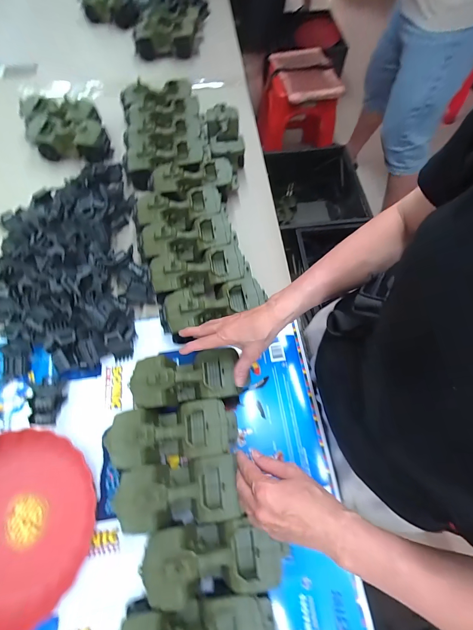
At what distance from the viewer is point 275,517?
301 millimetres

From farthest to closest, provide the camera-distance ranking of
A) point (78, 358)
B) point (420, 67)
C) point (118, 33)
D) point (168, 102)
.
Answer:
point (118, 33) → point (420, 67) → point (168, 102) → point (78, 358)

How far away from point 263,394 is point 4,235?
613mm

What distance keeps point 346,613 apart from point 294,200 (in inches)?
58.16

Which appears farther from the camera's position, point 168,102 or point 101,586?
point 168,102

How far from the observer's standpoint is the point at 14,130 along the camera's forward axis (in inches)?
36.58

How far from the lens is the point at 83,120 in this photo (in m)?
0.689

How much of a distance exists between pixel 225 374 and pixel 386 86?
136.6 centimetres

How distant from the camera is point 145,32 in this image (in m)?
0.830

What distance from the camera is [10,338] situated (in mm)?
521

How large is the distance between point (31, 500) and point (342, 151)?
152.5 cm

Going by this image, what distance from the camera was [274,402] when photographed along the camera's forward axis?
519 mm

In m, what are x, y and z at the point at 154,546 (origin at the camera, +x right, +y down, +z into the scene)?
(-0.104, 0.292, 0.377)

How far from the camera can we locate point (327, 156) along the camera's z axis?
1324 mm

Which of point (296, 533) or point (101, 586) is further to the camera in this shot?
point (101, 586)

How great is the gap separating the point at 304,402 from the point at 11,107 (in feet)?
3.842

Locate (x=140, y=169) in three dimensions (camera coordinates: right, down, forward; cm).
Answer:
(-20.8, -31.8, 65.2)

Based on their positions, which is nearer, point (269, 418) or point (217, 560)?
point (217, 560)

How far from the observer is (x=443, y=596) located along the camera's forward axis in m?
0.246

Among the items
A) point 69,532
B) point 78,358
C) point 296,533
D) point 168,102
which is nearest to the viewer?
point 296,533

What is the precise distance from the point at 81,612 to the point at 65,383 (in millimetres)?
314

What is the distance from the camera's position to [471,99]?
68.66 inches

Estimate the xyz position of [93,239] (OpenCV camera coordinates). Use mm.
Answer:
(-276, -147, 580)
